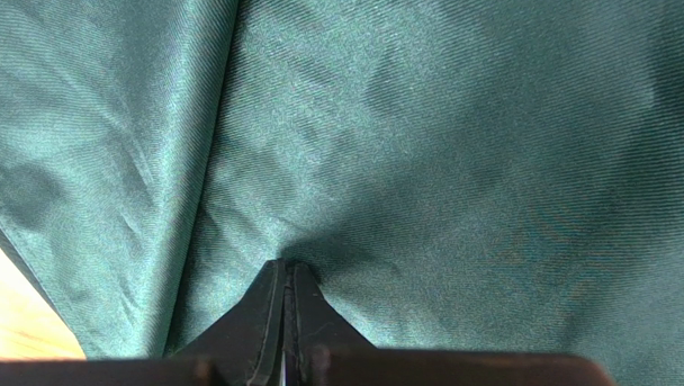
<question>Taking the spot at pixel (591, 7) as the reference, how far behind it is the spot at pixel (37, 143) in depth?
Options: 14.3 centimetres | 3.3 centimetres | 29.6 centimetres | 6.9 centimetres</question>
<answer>6.9 centimetres</answer>
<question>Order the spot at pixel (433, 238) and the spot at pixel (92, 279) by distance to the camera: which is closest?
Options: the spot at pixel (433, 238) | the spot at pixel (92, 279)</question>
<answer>the spot at pixel (433, 238)</answer>
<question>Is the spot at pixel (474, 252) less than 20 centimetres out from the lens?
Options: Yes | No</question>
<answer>Yes</answer>
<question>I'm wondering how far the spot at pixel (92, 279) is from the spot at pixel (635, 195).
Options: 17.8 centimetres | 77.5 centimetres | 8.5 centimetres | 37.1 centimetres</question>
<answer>17.8 centimetres</answer>
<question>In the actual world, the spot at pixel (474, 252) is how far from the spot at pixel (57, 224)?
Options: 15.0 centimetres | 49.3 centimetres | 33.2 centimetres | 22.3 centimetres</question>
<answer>15.0 centimetres</answer>
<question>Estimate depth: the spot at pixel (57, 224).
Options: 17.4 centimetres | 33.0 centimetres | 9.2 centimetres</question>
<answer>17.4 centimetres</answer>
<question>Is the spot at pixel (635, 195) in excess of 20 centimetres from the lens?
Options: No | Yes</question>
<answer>No</answer>
